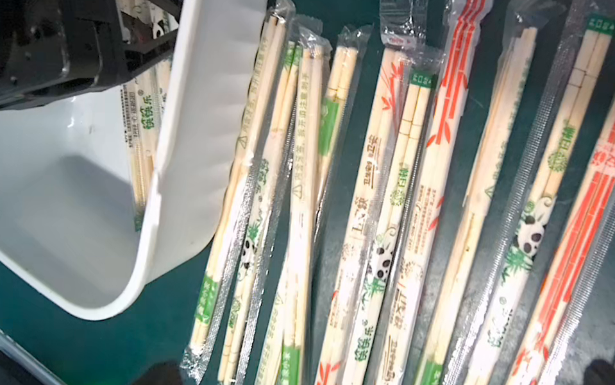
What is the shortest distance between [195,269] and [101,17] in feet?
0.512

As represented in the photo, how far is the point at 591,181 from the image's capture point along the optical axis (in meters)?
0.163

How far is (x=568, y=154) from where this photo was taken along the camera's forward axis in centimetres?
16.8

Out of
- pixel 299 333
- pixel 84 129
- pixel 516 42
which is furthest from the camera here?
pixel 84 129

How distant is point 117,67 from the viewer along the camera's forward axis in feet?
0.608

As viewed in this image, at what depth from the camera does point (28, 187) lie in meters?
0.302

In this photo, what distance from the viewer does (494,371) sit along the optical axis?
199 mm

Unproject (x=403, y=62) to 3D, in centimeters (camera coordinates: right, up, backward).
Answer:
(4.7, 5.8, -19.9)

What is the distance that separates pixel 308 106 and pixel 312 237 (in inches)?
2.59

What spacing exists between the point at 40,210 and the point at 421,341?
0.787ft

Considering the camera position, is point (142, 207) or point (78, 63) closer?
point (78, 63)

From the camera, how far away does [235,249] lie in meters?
0.270

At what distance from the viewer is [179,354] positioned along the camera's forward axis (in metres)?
0.306

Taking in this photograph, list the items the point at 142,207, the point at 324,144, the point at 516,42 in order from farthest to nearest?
the point at 142,207
the point at 324,144
the point at 516,42

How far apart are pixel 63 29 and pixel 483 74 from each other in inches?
6.58

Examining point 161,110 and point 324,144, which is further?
point 161,110

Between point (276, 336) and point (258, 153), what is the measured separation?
0.098m

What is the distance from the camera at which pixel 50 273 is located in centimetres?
25.9

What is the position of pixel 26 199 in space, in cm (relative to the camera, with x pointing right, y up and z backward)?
(-16.9, -0.2, -29.6)

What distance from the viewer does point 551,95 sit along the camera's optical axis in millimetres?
168

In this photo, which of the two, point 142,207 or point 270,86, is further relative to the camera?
point 142,207

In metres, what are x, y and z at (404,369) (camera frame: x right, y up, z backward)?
(0.051, -0.083, -0.222)

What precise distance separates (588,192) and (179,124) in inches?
6.92
